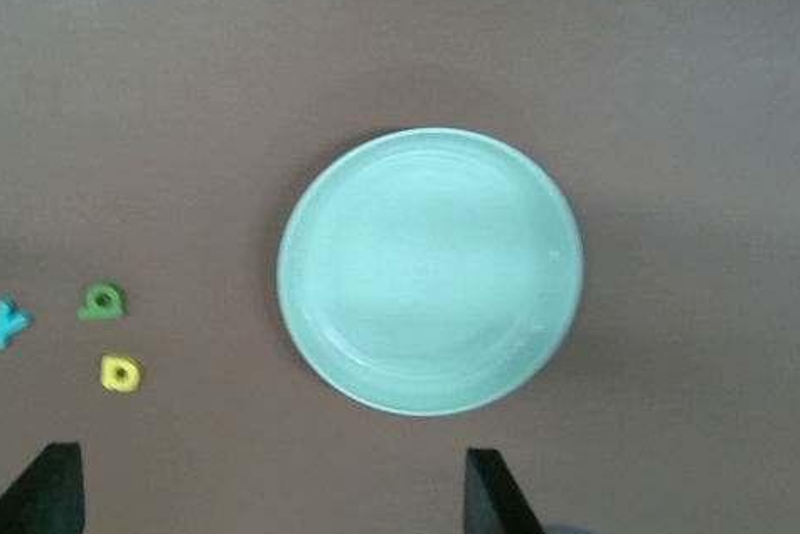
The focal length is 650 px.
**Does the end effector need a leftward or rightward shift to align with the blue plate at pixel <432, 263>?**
From what I can see, right.

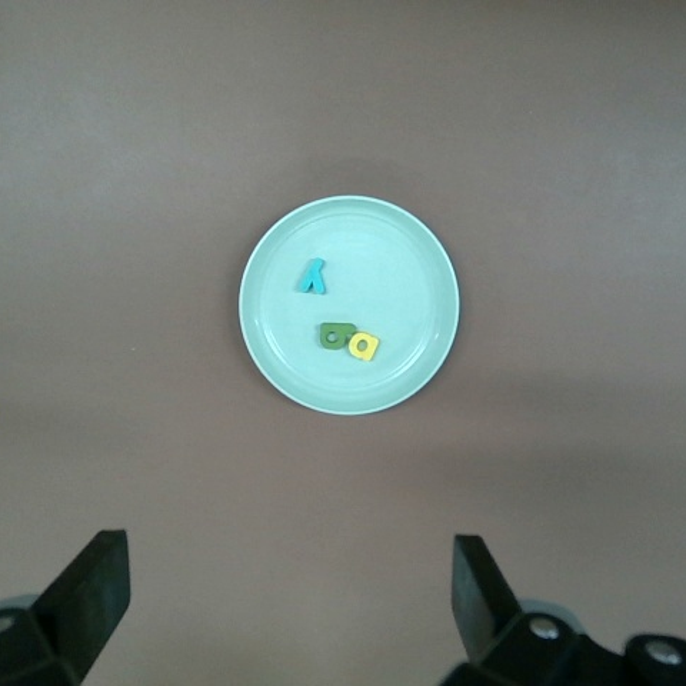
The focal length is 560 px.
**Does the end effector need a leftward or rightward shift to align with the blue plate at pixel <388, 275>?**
From what I can see, right.

